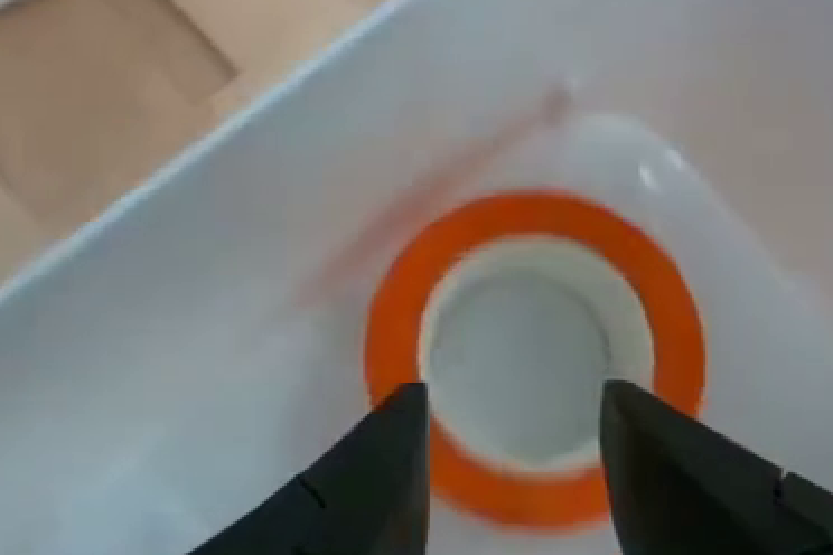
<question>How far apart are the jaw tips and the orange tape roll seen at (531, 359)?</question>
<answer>3.6 cm</answer>
